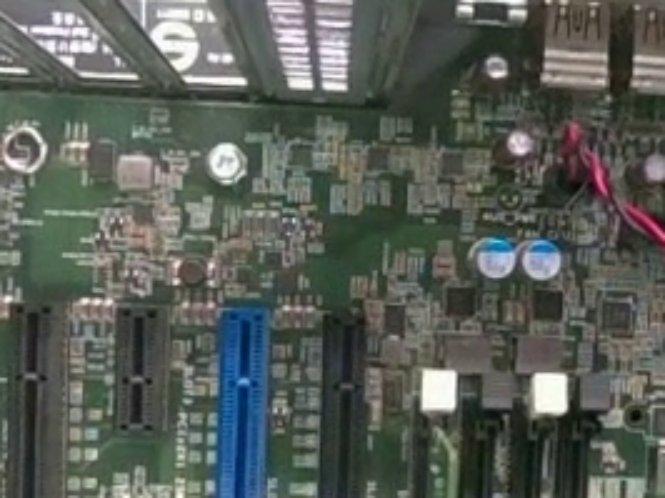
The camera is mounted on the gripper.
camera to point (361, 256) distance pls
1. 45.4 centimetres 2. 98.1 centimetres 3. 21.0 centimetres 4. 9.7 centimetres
3.

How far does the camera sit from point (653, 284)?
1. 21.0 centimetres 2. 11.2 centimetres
1.

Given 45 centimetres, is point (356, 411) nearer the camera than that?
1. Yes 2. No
1.

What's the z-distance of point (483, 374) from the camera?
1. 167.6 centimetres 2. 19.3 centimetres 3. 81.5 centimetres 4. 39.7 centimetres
2.

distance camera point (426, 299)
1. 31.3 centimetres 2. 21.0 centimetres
2.

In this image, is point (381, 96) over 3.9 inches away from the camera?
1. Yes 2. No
1.

